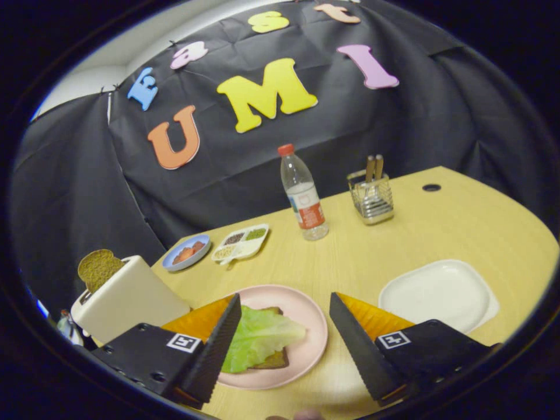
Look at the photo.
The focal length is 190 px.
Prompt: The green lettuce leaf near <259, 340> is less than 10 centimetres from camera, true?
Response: No.

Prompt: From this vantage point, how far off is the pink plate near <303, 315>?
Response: 21.4 centimetres.

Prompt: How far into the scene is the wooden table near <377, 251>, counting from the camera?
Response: 29.6 centimetres.

